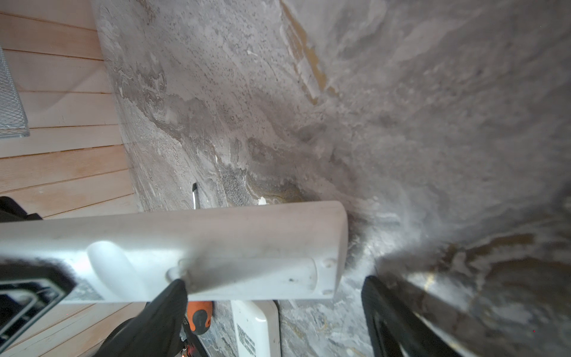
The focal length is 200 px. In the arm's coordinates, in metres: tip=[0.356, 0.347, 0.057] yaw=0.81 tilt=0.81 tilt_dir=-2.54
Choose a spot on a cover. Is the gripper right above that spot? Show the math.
Cover: pixel (253, 274)
Spot straight below the gripper: (270, 289)
Gap right in the picture ≈ -0.003 m
Gap up in the picture ≈ 0.011 m
Picture right, in the arm's axes = (cos(yaw), sin(yaw)) = (cos(0.81), sin(0.81)) = (0.689, 0.724)
Picture up, in the arm's axes = (-sin(yaw), cos(yaw)) = (-0.724, 0.689)
Move = gap right × picture right + gap up × picture up = -0.003 × (0.689, 0.724) + 0.011 × (-0.724, 0.689) = (-0.010, 0.005) m
New position = tip + move = (0.356, 0.347) + (-0.010, 0.005) = (0.346, 0.352) m
Length of the move = √((-0.010)² + 0.005²) = 0.011 m
Lined up (within 0.02 m)? 0.011 < 0.02, so yes
